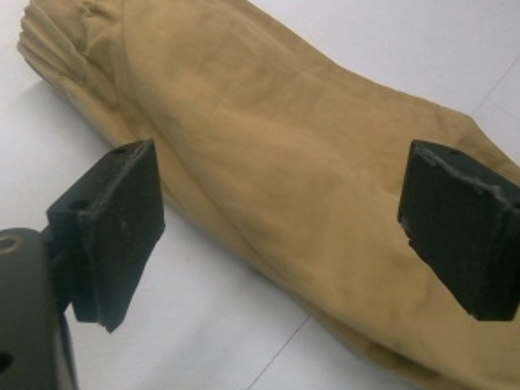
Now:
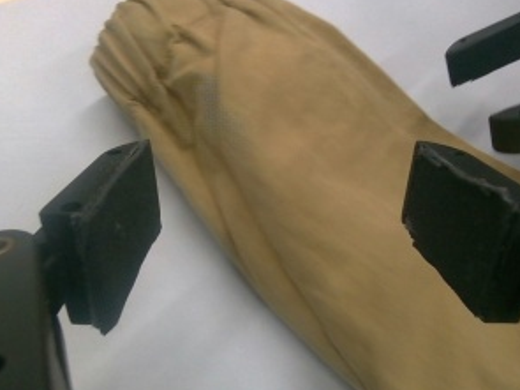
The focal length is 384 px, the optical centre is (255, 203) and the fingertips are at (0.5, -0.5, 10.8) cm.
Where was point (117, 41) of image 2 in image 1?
[37, 24]
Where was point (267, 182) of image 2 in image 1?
[175, 117]
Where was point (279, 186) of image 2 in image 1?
[186, 118]
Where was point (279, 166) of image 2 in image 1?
[185, 104]
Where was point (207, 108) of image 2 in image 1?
[120, 66]
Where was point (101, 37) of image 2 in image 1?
[23, 23]
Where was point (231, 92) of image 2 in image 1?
[137, 48]
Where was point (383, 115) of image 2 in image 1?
[288, 63]
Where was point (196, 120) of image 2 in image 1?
[116, 81]
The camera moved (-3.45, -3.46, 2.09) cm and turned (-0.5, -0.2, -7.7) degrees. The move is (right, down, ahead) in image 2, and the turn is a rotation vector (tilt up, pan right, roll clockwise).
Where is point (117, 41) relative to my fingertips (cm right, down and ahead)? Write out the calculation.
In image 1: (37, 24)
Lens distortion: small
Corrected for the turn = (37, 24) rotated by (0.5, 0.2, 7.7) degrees = (64, -7)
Parallax in x = 64 - 117 = -53 px
Pixels from centre = 64 - 255 = -191 px
Depth = (focal length * move right - pixels from centre * move ahead) / parallax = (384 * (-3.45) - (-191) * 2.09) / (-53) = (-1324.8 - (-399.19)) / (-53) = -925.61 / (-53) = 17.5 cm
Right of the camera = (x - centre x) * depth / focal length = (117 - 255) * 17.5 / 384 = -6.3 cm
Down from the camera = (y - centre y) * depth / focal length = (41 - 203) * 17.5 / 384 = -7.4 cm
From the fingertips = (right, down, depth) - fingertips = (-6.3, -7.4, 17.5) - (0.5, -0.5, 10.8) = (-6.8, -6.9, 6.7) cm
Between the fingers? no
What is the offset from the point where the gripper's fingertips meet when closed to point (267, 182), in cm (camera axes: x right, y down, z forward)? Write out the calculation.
In image 1: (175, 117)
Lens distortion: small
Corrected for the turn = (175, 117) rotated by (0.5, 0.2, 7.7) degrees = (189, 104)
Parallax in x = 189 - 267 = -78 px
Pixels from centre = 189 - 255 = -66 px
Depth = (focal length * move right - pixels from centre * move ahead) / parallax = (384 * (-3.45) - (-66) * 2.09) / (-78) = (-1324.8 - (-137.94)) / (-78) = -1186.86 / (-78) = 15.2 cm
Right of the camera = (x - centre x) * depth / focal length = (267 - 255) * 15.2 / 384 = 0.5 cm
Down from the camera = (y - centre y) * depth / focal length = (182 - 203) * 15.2 / 384 = -0.8 cm
From the fingertips = (right, down, depth) - fingertips = (0.5, -0.8, 15.2) - (0.5, -0.5, 10.8) = (0.0, -0.3, 4.4) cm
Between the fingers? no
